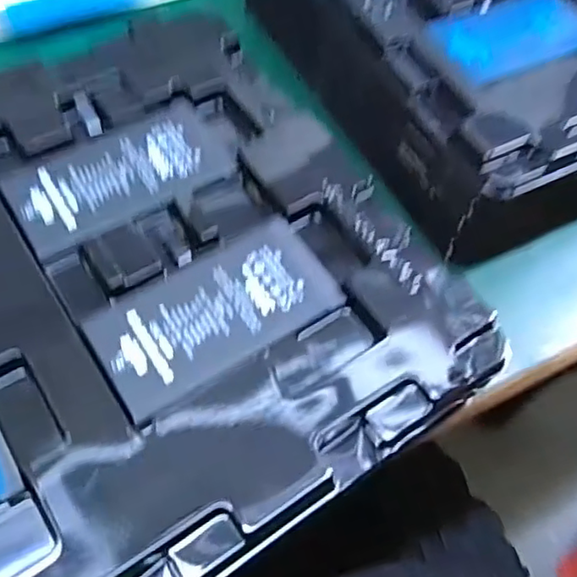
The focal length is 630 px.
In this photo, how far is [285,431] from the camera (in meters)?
0.205

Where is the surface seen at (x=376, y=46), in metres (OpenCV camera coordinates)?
(0.040, -0.112, 0.285)

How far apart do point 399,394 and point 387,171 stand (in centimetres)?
13.8

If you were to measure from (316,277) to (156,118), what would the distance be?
0.102m

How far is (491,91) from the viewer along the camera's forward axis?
268 mm

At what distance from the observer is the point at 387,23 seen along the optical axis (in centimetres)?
28.8

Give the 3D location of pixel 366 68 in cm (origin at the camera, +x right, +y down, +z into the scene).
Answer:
(3.7, -10.5, 29.5)

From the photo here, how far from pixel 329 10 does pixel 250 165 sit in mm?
104

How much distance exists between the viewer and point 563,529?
96.4 cm

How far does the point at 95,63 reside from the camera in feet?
0.887

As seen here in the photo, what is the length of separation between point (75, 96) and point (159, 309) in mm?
108

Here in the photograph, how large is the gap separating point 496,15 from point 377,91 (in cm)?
7.4

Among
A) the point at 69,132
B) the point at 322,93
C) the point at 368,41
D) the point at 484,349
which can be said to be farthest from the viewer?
the point at 322,93

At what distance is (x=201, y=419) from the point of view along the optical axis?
205 millimetres

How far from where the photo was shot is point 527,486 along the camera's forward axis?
1001 millimetres

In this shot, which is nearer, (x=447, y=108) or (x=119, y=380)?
(x=119, y=380)

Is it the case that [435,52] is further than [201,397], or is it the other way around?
[435,52]

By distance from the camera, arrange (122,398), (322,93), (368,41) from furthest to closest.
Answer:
(322,93) > (368,41) > (122,398)

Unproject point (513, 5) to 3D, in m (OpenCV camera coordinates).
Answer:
(0.113, -0.141, 0.311)

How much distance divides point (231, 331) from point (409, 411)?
0.067m

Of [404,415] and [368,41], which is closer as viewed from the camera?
[404,415]

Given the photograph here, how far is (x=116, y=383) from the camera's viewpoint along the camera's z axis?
20.8 cm

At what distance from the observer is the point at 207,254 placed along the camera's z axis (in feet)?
0.781
